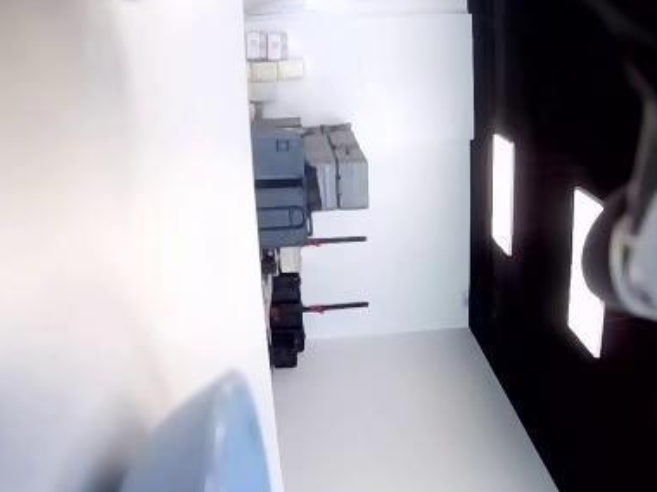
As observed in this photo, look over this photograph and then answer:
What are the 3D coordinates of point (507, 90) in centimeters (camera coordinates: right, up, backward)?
(98.2, 84.6, -383.9)

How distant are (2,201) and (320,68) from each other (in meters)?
3.906

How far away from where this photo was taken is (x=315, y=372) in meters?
4.070

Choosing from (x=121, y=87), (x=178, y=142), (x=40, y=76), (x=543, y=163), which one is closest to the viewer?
(x=40, y=76)

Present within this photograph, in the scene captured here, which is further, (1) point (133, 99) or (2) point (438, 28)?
(2) point (438, 28)

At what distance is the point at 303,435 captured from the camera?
3.625m

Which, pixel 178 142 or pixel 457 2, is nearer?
pixel 178 142

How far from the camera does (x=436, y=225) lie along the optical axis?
422.1 centimetres

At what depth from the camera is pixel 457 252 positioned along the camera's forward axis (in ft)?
14.115

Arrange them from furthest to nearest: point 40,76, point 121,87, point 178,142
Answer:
point 178,142 > point 121,87 > point 40,76

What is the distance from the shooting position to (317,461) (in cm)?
346.5

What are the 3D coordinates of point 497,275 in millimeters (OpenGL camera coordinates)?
(988, -181, -4200)

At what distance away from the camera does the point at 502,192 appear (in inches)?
156.61

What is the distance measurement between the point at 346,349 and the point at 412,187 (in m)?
1.027

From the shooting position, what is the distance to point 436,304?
14.600 feet

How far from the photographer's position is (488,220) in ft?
13.769

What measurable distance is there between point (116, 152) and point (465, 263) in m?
4.264

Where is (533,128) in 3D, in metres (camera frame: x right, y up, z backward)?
(1.070, 0.605, -3.655)

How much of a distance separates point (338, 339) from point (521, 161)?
5.047ft

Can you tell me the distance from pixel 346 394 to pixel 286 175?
4.130ft

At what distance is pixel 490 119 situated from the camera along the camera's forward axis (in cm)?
397.1

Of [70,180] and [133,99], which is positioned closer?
[70,180]

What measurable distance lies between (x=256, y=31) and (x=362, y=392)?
80.46 inches
